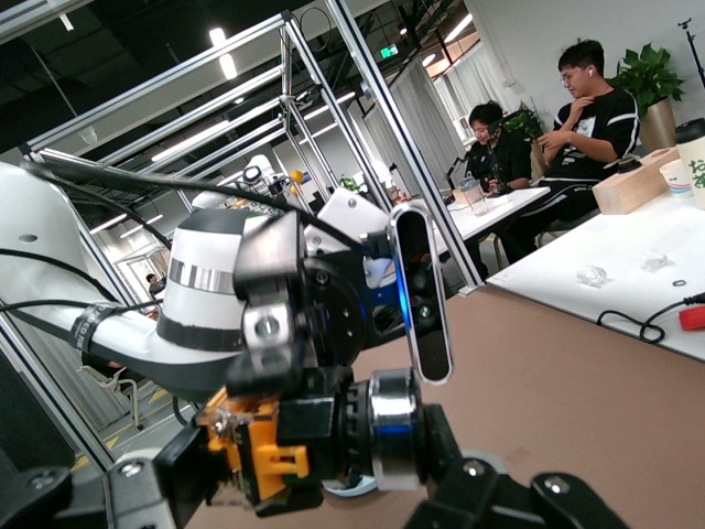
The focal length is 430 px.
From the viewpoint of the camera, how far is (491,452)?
2.100 ft

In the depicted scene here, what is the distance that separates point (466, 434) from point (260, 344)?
0.65 metres

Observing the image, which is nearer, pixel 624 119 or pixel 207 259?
pixel 207 259

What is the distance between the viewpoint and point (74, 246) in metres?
0.36

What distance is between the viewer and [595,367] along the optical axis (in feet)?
2.30

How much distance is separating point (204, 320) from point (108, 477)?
0.14m

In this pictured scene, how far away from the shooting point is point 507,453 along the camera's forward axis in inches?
24.52

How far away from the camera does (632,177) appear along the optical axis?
4.028ft

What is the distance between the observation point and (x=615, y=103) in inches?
89.76

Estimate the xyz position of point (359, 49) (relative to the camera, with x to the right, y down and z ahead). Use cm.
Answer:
(1.2, -59.5, 116.3)

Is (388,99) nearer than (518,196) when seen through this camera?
Yes

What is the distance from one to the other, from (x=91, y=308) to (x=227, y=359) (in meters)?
0.16

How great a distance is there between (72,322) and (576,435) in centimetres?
62.1

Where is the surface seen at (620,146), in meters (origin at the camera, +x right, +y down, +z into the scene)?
(1.427, -0.646, 2.271)

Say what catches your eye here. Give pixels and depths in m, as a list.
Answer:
- switch [264, 447]: 0.121 m

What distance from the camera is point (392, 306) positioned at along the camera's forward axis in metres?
0.21

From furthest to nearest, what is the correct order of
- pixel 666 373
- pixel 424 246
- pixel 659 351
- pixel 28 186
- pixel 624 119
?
pixel 624 119 → pixel 659 351 → pixel 666 373 → pixel 28 186 → pixel 424 246

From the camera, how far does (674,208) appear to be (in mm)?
1104
